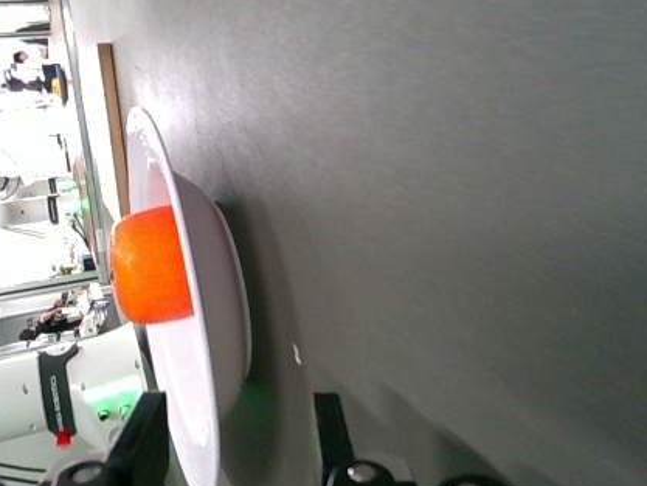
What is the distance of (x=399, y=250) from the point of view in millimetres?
159

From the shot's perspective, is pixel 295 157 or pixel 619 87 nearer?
pixel 619 87

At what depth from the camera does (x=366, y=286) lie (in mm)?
179

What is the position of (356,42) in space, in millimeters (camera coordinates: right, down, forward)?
(9, -54, 161)

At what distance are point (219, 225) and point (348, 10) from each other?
15.3 centimetres

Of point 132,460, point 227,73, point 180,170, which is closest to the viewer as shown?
point 132,460

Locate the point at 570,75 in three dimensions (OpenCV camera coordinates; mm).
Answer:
(40, -27, 100)

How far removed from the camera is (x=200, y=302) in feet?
0.80

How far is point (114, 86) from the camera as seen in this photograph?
2.320 ft

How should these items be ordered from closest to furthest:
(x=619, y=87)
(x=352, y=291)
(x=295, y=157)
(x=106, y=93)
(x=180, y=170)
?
(x=619, y=87), (x=352, y=291), (x=295, y=157), (x=180, y=170), (x=106, y=93)

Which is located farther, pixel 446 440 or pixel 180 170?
pixel 180 170

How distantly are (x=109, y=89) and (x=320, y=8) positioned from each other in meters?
0.60

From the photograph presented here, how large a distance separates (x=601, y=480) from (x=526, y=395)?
0.02 m

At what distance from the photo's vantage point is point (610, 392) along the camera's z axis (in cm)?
10.5

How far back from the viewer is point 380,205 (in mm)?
164

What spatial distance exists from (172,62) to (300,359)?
234mm

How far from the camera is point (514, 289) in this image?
0.12 metres

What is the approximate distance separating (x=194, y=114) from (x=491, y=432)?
0.884 ft

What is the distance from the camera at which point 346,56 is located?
16.8 cm

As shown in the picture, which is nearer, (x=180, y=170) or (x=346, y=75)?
(x=346, y=75)

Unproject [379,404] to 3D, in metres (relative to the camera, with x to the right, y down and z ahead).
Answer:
(0.016, 0.048, 0.184)

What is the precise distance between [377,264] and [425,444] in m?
0.05

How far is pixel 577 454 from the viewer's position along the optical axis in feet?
0.37
